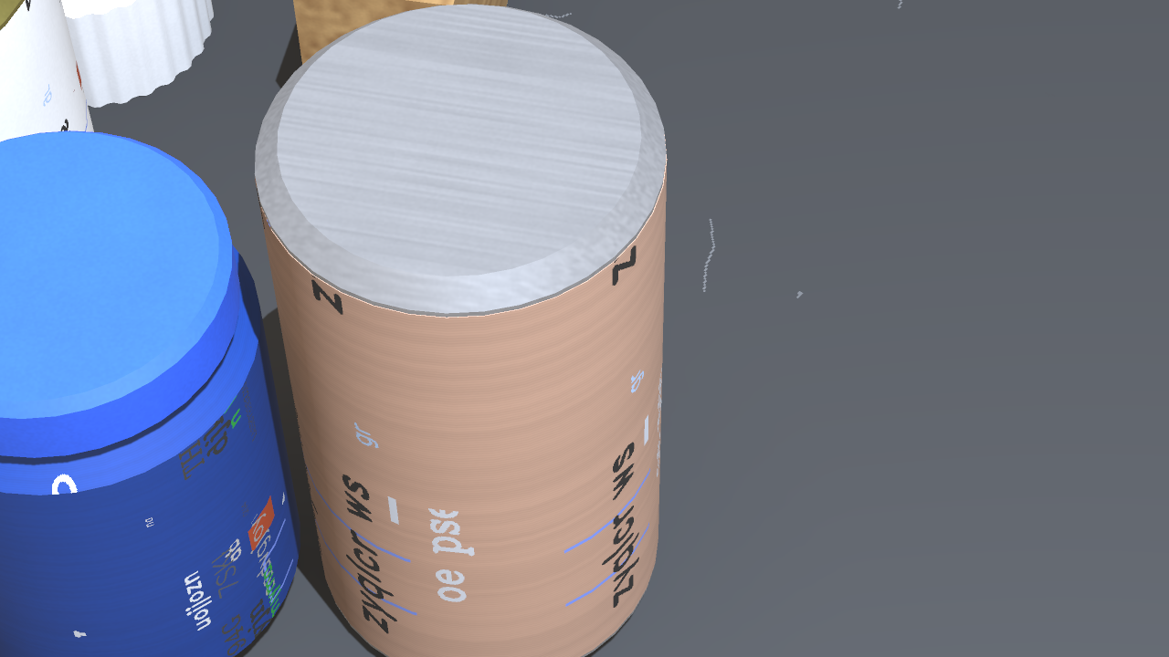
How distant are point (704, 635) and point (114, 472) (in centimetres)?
12.6

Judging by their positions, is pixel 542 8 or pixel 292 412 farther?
pixel 542 8

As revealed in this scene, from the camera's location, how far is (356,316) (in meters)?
0.389

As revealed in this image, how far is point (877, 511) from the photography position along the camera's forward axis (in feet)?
1.641

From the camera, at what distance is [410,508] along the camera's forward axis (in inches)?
16.85

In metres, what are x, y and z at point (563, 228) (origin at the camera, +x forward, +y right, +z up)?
(0.387, -0.003, 0.015)

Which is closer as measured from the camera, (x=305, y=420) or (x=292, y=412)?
(x=305, y=420)

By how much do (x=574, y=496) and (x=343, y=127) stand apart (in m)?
0.078

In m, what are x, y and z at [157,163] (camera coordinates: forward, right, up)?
(0.432, -0.074, 0.028)

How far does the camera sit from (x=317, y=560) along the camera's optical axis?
495mm

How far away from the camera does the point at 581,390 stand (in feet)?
1.339

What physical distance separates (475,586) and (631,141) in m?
0.093

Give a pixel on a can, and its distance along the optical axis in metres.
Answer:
[473,326], 0.385 metres

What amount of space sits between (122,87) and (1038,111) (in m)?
0.206

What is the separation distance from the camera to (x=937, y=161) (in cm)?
55.6

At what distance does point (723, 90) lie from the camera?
1.870ft

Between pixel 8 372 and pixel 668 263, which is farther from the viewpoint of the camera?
pixel 668 263

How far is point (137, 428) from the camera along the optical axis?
41.2cm
